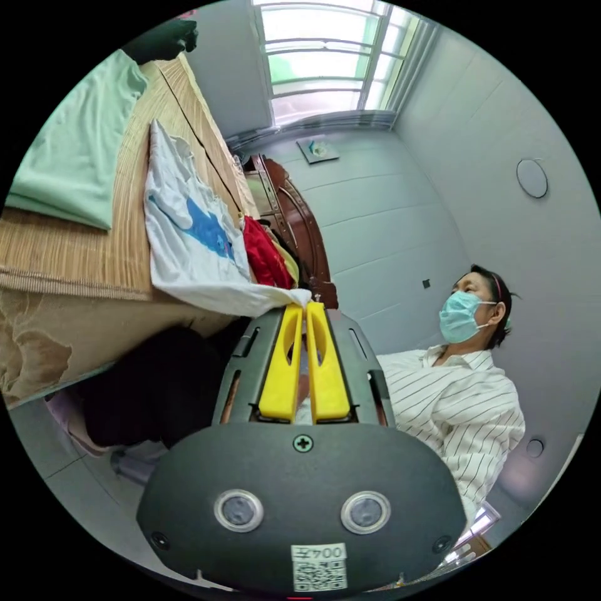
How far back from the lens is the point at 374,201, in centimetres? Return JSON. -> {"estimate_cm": 205.9}
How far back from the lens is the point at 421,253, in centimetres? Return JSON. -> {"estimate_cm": 201.7}
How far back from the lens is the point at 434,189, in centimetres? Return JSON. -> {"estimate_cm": 199.0}
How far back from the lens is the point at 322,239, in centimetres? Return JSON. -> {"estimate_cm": 202.7}
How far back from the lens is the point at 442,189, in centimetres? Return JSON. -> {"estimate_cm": 181.7}
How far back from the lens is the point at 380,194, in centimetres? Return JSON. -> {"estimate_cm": 205.7}
